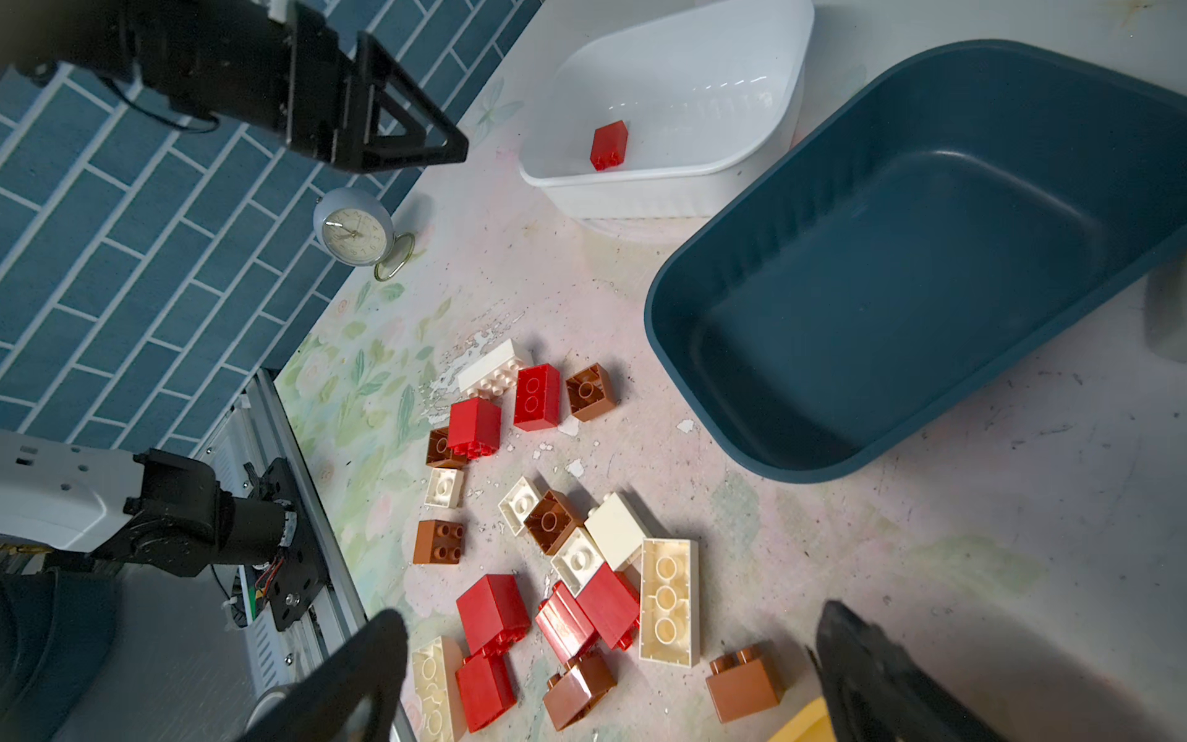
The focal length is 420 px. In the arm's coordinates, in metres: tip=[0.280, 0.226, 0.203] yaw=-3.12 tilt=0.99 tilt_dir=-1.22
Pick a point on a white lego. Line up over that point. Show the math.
White lego: pixel (669, 611)
Going straight down, the gripper lands at: (742, 610)
Gap right in the image: about -0.038 m
Gap up in the image: about -0.001 m
Image right, in the arm's axes = (cos(yaw), sin(yaw)) = (cos(-3.12), sin(-3.12)) = (-1.000, -0.022)
Image up, in the arm's axes = (-sin(yaw), cos(yaw)) = (0.022, -1.000)
Move = gap right * image right + gap up * image up = -0.038 * (-1.000, -0.022) + (-0.001) * (0.022, -1.000) = (0.038, 0.002) m
New position = tip + move = (0.280, 0.226) + (0.038, 0.002) = (0.318, 0.228) m
Length of the move = sqrt(0.038^2 + 0.002^2) = 0.038 m
Lined up already (within 0.02 m)? 0.038 >= 0.02, so no
